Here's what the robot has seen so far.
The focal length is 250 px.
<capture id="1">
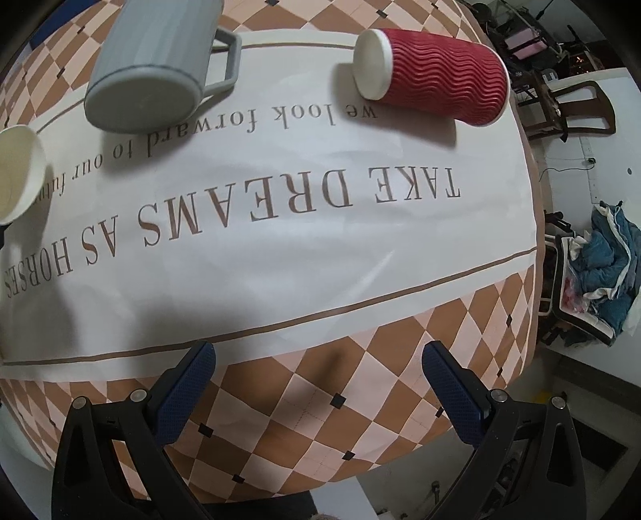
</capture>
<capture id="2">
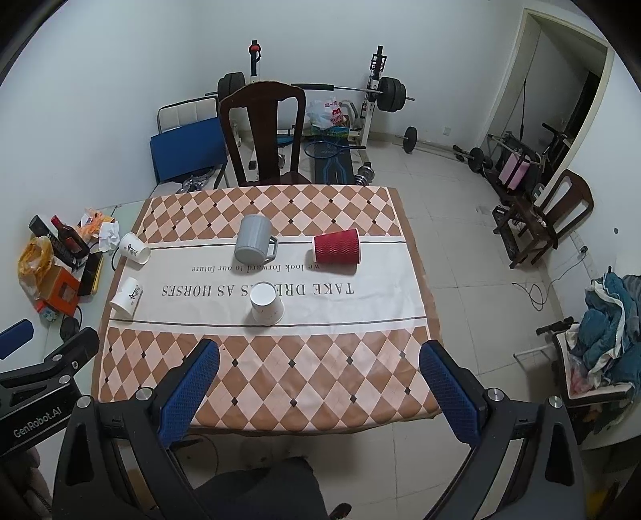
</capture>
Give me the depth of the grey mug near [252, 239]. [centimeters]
I'd estimate 55.8cm.
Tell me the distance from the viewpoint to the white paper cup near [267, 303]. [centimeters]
About 46.6cm from the camera.
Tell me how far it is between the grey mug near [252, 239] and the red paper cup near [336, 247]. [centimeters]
I'd say 19.5cm.
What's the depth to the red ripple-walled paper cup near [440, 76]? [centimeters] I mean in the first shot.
Its depth is about 11.4cm.
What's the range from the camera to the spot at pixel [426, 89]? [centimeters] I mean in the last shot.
180.8cm from the camera.
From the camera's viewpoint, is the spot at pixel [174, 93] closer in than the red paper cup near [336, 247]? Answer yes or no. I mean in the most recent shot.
no
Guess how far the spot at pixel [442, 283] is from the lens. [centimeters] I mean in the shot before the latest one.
The camera is 20.7cm from the spot at pixel [442, 283].
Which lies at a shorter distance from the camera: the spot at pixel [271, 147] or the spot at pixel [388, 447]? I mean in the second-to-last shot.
Looks like the spot at pixel [271, 147].
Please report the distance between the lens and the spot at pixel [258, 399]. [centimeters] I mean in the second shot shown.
Close to 44.4cm.
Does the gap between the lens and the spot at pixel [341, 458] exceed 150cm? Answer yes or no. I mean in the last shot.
no
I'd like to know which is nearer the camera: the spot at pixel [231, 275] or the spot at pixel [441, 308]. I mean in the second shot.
The closer one is the spot at pixel [231, 275].
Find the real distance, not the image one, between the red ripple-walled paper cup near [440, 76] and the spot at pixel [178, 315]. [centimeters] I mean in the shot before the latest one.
Around 25.0cm.
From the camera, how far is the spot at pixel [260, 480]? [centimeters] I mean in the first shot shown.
Maybe 18.9cm.
